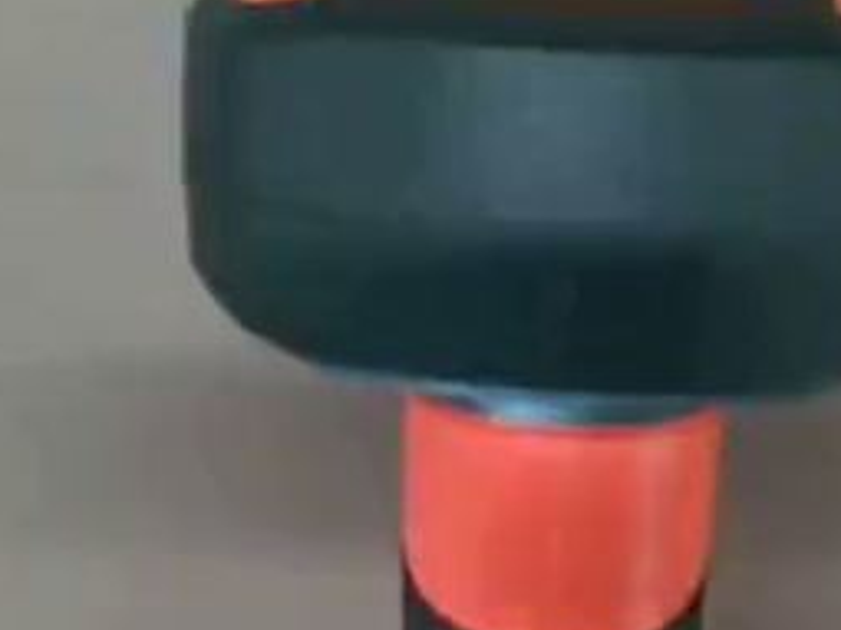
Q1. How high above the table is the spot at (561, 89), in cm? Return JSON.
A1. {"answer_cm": 10.0}

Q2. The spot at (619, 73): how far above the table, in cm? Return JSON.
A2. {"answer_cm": 10.0}

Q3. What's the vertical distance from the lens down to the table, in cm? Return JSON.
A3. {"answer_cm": 18.8}

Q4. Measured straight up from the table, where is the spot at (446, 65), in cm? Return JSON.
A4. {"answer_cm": 10.0}

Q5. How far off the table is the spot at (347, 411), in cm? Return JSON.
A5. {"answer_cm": 0.0}

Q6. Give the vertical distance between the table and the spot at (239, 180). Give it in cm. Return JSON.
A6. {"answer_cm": 9.7}

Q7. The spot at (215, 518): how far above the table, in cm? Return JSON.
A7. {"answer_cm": 0.0}

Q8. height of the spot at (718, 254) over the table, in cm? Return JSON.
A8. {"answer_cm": 9.9}

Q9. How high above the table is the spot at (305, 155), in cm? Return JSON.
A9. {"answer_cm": 9.8}

